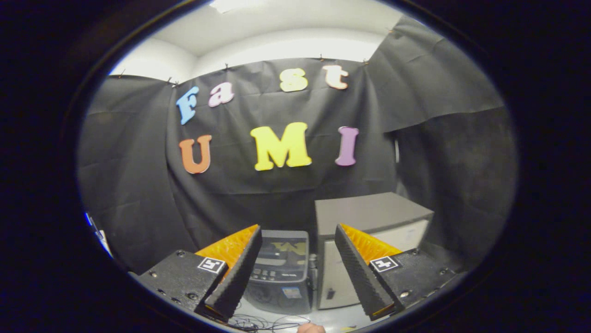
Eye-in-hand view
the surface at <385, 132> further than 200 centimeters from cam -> nope
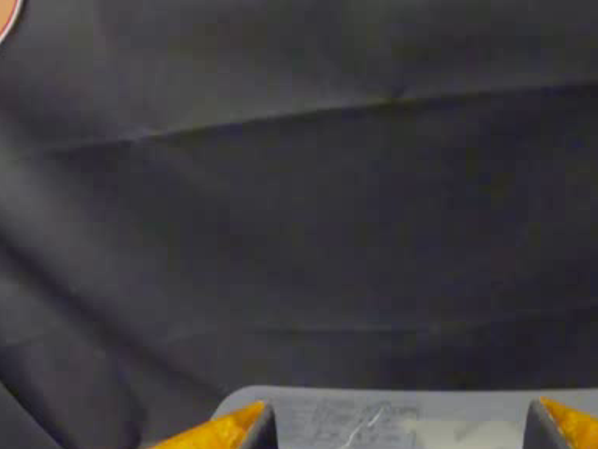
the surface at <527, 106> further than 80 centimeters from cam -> nope
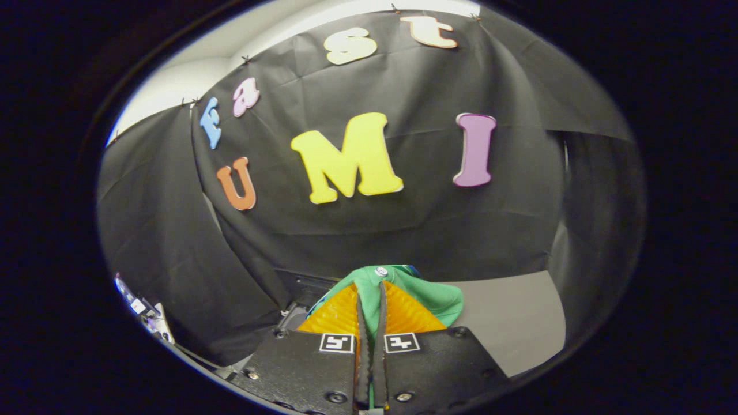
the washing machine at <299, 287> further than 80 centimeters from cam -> nope
